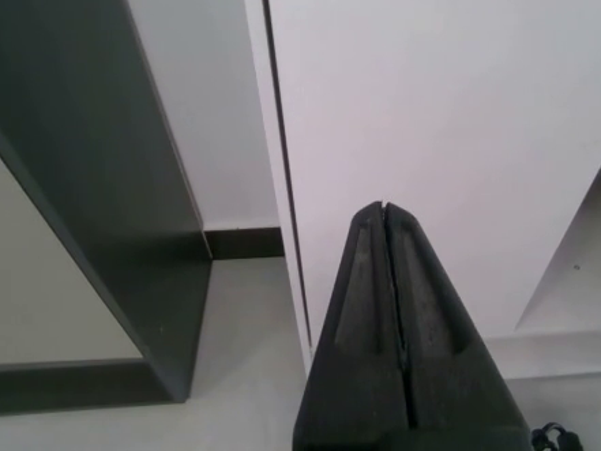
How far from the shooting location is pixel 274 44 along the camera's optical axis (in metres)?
0.253

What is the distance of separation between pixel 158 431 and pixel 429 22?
578 mm

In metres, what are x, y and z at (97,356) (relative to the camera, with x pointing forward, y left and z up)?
(0.513, 0.222, -0.145)

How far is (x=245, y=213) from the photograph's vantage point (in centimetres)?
71.9

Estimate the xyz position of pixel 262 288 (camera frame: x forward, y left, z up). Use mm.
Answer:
(732, 59, -102)

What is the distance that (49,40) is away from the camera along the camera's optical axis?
359 millimetres

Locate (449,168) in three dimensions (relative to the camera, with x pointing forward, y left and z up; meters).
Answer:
(0.316, -0.108, 0.042)

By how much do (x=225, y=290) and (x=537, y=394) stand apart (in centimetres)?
49.1

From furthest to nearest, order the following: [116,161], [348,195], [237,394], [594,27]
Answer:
[237,394] > [116,161] > [348,195] > [594,27]

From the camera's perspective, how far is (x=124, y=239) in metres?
0.470

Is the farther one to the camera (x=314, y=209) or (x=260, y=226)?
(x=260, y=226)

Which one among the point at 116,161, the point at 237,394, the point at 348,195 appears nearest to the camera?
the point at 348,195

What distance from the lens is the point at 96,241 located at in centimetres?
41.0

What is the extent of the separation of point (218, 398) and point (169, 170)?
0.313 m

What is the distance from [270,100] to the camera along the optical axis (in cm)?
28.0

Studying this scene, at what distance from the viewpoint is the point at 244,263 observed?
0.774m

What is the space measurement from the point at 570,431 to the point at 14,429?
2.392 ft

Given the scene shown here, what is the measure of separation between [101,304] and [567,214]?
42.8 cm

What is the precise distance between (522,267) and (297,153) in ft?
0.816

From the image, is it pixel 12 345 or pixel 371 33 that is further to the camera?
pixel 12 345

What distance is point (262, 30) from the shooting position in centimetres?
24.9

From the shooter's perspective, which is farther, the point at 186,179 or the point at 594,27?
the point at 186,179

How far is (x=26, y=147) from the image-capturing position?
12.88 inches
